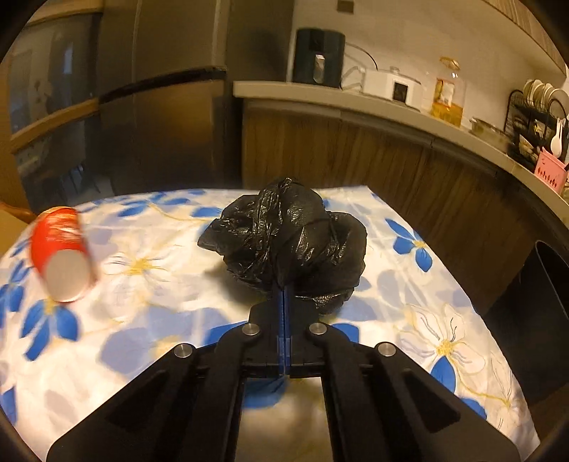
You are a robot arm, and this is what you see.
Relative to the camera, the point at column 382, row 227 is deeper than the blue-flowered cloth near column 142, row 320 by 15.7 cm.
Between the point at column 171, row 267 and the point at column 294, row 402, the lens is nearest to the point at column 294, row 402.
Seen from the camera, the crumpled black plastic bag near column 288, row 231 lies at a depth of 11.9 cm.
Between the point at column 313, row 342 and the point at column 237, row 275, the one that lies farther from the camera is the point at column 237, row 275.
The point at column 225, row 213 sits 15.0 cm from the camera.
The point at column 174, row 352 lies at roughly 6.3 cm from the camera.
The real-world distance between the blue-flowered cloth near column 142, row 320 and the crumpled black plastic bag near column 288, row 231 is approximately 12.4 cm.
